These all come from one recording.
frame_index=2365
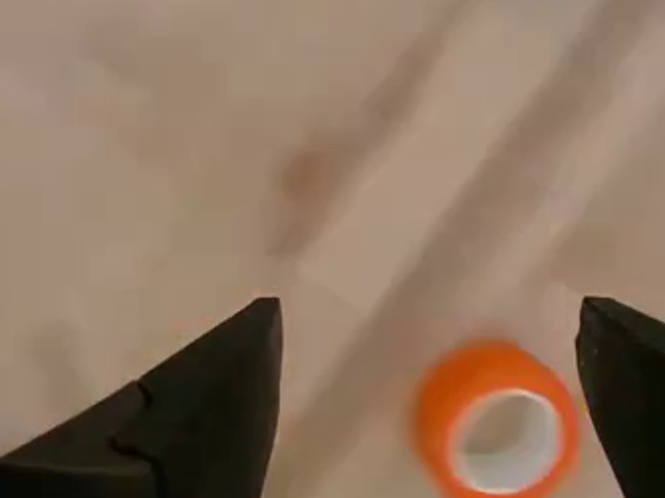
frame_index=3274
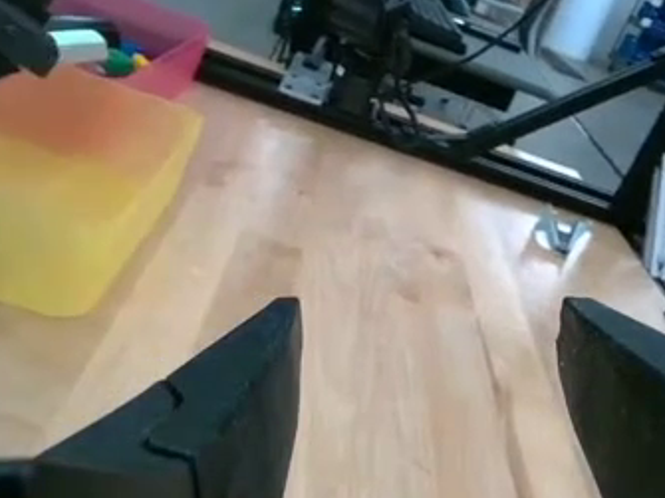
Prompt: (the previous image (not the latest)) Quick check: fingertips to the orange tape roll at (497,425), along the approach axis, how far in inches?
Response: About 4.4 inches, forward only.

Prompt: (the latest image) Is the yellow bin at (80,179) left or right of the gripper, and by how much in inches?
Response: 8.5 inches left or so.

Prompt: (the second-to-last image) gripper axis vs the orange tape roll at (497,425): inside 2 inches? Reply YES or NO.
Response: NO

